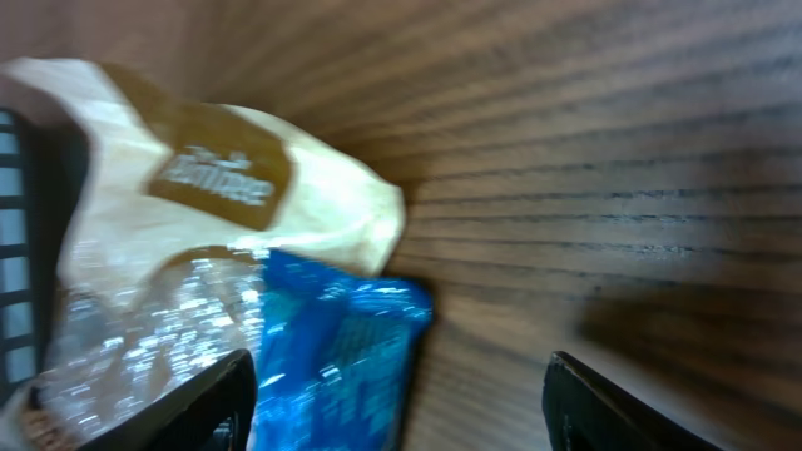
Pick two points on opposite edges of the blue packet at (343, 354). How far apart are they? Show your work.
True span ≈ 4.8 cm
Edge pixels: (261, 349), (411, 359)
Span in pixels = √((411 − 261)² + (359 − 349)²) = 150 px
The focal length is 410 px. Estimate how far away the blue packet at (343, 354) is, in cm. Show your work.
Distance = focal length × true span ÷ span in pixels = 410 × 4.8 ÷ 150 = 13.1 cm
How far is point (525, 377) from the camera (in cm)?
11.8
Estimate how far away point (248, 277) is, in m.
0.14
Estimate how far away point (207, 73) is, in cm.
21.3
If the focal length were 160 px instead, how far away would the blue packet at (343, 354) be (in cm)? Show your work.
Distance = focal length × true span ÷ span in pixels = 160 × 4.8 ÷ 150 = 5.1 cm
